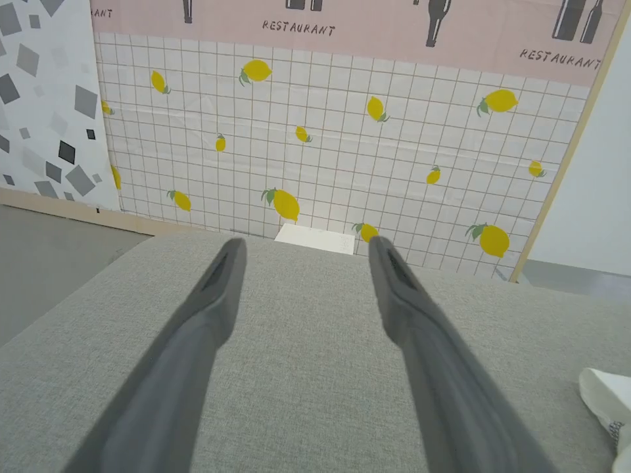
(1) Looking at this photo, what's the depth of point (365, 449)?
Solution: 21.8 cm
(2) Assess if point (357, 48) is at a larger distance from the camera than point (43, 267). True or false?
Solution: false
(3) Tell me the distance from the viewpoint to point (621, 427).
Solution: 23.4 cm
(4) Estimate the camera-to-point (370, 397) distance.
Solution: 25.2 cm
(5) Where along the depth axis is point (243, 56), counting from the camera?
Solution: 79.7 cm
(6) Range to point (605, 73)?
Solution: 71.3 cm
